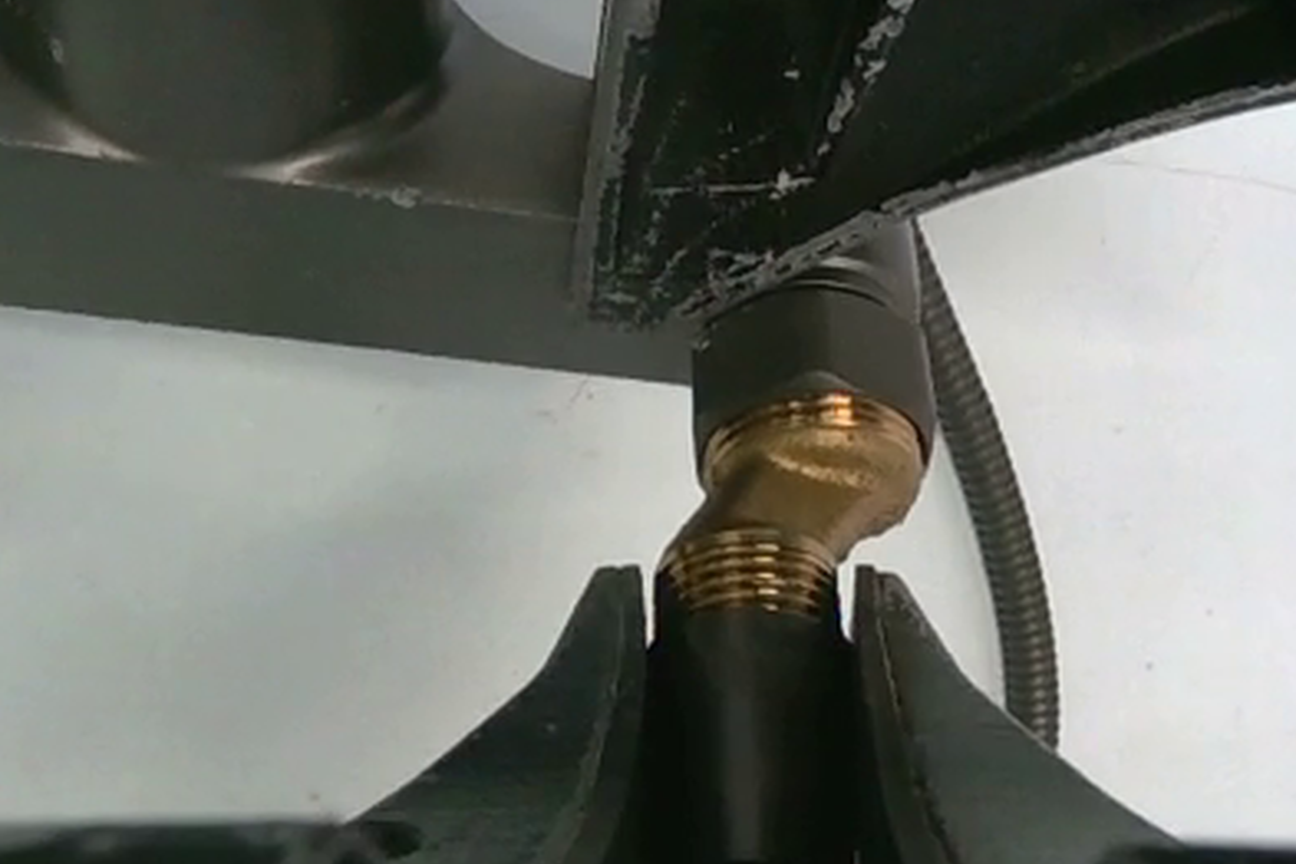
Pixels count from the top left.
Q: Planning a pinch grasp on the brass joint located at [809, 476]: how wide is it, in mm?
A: 20 millimeters
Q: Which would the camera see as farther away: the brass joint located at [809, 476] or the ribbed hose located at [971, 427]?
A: the ribbed hose
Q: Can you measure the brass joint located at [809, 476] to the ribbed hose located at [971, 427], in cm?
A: 19.8 centimeters
